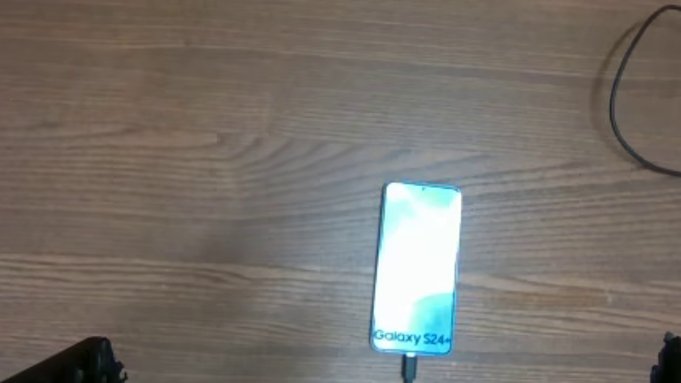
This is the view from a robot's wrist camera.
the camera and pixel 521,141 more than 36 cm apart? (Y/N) Y.
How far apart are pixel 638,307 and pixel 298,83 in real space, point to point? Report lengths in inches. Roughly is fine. ~16 in.
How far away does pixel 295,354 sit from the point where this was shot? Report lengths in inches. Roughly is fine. ~19 in.
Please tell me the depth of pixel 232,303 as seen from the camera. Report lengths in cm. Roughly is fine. ~48 cm.
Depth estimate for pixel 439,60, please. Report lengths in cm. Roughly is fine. ~54 cm.
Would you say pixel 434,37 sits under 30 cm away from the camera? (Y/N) N.
